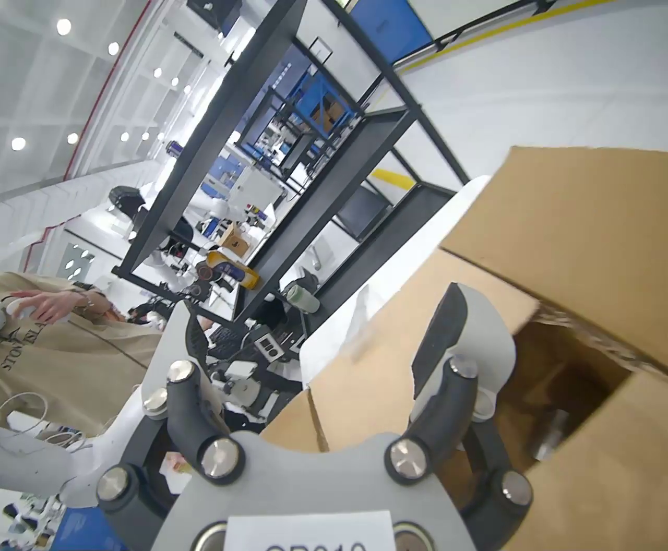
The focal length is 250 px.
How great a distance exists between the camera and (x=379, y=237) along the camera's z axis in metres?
1.04

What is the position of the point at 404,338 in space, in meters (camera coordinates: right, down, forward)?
(0.073, 0.063, 0.251)

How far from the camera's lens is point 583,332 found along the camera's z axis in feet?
0.50

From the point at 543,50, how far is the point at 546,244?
2.23 meters

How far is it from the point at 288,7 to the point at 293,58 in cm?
299.1

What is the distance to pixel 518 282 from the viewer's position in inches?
7.34

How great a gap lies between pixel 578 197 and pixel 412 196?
89.6cm

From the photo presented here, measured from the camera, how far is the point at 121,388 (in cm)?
63.9

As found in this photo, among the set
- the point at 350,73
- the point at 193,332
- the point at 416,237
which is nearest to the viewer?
the point at 193,332

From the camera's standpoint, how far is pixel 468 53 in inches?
84.26

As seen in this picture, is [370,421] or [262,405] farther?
[262,405]

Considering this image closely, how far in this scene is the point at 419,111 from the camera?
0.58 m

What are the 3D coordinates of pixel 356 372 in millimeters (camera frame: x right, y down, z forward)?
(28, 105, 276)

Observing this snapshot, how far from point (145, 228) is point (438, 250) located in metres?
0.65

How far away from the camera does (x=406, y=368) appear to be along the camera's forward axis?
232 mm

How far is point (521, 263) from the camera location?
0.19 meters

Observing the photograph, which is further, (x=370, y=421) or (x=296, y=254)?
(x=296, y=254)
